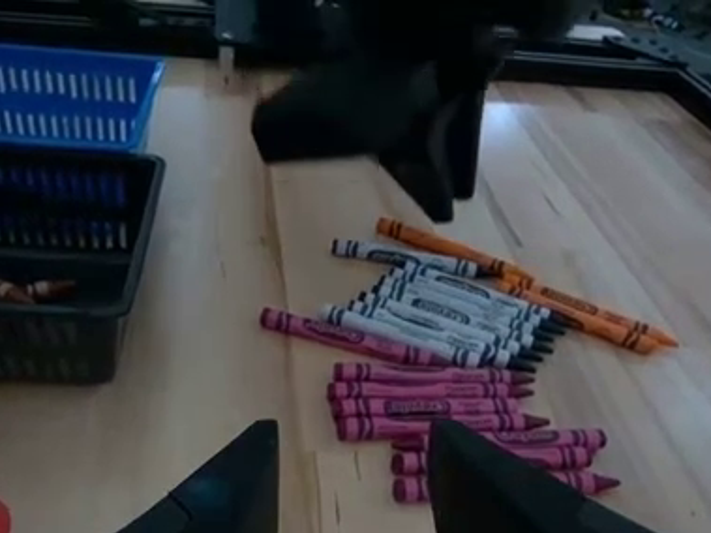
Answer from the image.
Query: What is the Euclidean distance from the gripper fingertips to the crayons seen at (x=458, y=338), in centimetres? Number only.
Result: 19
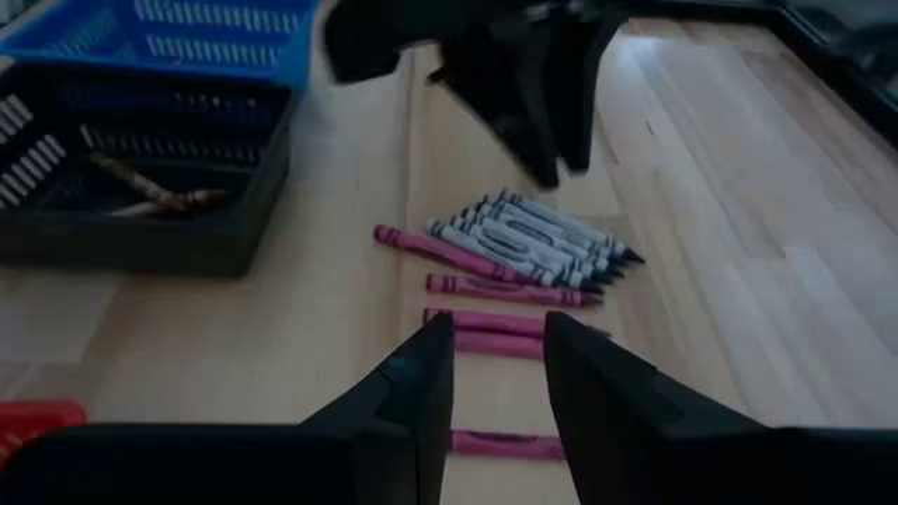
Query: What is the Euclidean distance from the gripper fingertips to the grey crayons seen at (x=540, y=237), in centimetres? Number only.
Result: 16
